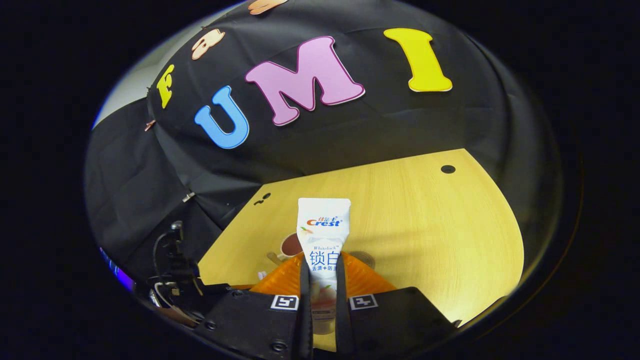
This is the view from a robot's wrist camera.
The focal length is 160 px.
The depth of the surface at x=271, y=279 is 9 centimetres.
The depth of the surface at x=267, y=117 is 56 centimetres.
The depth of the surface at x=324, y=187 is 67 centimetres.
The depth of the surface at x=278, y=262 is 33 centimetres.
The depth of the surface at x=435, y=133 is 46 centimetres.
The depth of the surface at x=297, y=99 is 49 centimetres.
